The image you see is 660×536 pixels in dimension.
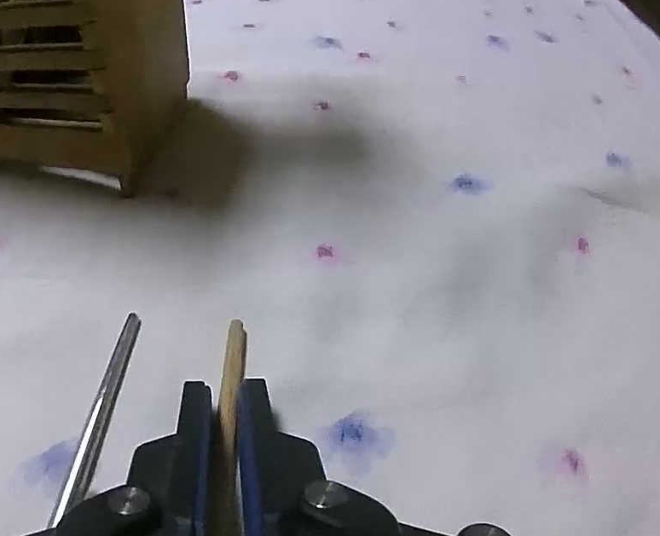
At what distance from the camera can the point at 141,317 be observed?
0.459ft

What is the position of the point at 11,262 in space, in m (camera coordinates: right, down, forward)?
(-0.101, -0.002, 0.147)

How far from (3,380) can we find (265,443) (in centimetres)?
8.1

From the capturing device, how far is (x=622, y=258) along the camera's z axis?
0.549 feet

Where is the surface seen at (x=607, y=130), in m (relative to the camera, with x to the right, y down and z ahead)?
(0.133, -0.061, 0.216)

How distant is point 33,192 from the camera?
168 millimetres

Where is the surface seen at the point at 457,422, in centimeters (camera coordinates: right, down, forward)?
(3.4, 3.9, 12.8)

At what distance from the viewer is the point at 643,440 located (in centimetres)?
12.6

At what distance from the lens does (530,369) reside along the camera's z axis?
139mm

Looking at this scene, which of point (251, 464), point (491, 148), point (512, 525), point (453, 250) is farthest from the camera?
point (491, 148)

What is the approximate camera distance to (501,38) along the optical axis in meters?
0.267

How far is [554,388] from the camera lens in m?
0.136

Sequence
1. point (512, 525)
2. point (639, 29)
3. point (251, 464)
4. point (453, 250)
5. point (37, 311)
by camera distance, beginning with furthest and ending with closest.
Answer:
point (639, 29)
point (453, 250)
point (37, 311)
point (512, 525)
point (251, 464)

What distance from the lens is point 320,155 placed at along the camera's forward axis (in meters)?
0.189

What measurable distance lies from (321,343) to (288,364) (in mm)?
11

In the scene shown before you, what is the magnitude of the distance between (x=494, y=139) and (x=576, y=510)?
0.143 m

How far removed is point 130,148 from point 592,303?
15.8 centimetres

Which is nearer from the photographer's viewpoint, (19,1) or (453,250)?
(19,1)

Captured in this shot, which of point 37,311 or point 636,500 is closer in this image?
point 636,500

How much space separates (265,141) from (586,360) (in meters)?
0.135

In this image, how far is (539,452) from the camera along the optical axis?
124mm

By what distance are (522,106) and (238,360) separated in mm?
174

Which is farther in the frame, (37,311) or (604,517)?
(37,311)
